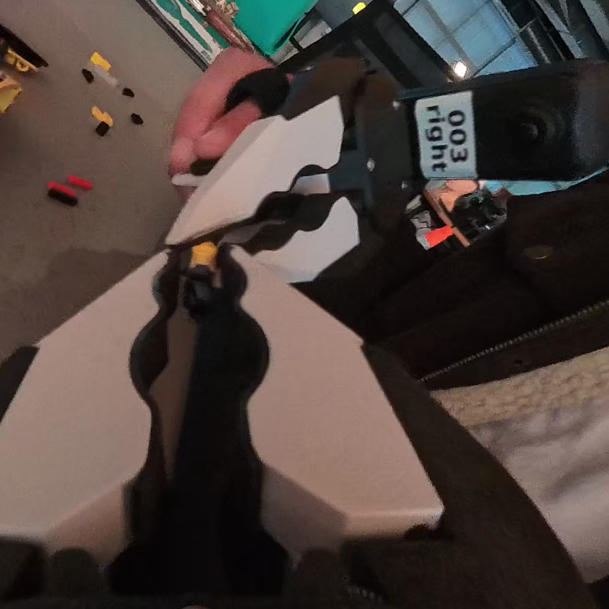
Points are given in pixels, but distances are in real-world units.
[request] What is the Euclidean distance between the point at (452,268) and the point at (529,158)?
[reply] 14.0 centimetres.
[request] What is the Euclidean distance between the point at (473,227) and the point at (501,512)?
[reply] 337.1 centimetres.
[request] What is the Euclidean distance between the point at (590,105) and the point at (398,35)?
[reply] 128.7 centimetres.
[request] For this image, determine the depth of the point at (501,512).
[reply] 7.3 centimetres.
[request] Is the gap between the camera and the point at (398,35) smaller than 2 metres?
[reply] Yep.
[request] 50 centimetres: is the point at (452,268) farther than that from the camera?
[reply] Nope.
